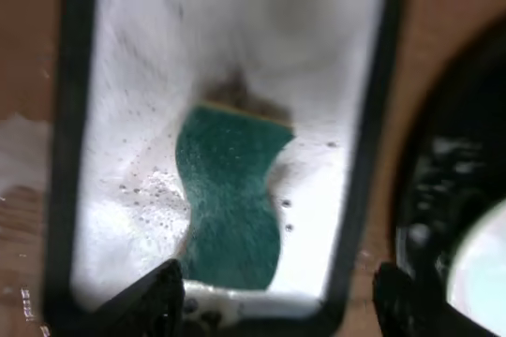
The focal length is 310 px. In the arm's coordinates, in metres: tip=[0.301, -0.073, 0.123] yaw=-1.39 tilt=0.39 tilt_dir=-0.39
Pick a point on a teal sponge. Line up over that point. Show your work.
Teal sponge: at (234, 191)
Where the gripper would land: (242, 201)
Offset right in the image ≈ -0.004 m
Offset up in the image ≈ 0.006 m
Image right, in the arm's axes = (cos(yaw), sin(yaw)) = (cos(-1.39), sin(-1.39)) = (0.180, -0.984)
Image up, in the arm's axes = (-sin(yaw), cos(yaw)) = (0.984, 0.180)
Move = offset right × image right + offset up × image up = -0.004 × (0.180, -0.984) + 0.006 × (0.984, 0.180) = (0.005, 0.005) m
New position = tip + move = (0.301, -0.073) + (0.005, 0.005) = (0.306, -0.068) m
Length of the move = √(0.005² + 0.005²) = 0.007 m
Lined up before moving (within 0.02 m)? 0.007 < 0.02, so yes
